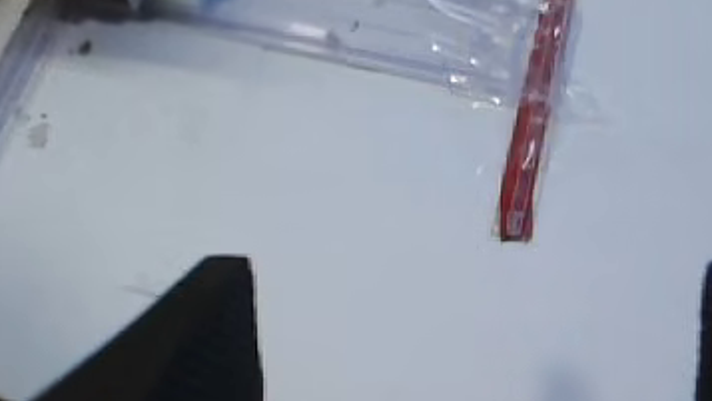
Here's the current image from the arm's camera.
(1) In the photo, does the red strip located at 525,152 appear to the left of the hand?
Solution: Nope.
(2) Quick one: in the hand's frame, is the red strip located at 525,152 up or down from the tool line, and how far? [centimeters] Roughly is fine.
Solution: Down by 7 centimeters.
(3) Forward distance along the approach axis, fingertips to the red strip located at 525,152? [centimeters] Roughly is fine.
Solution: 18 centimeters.
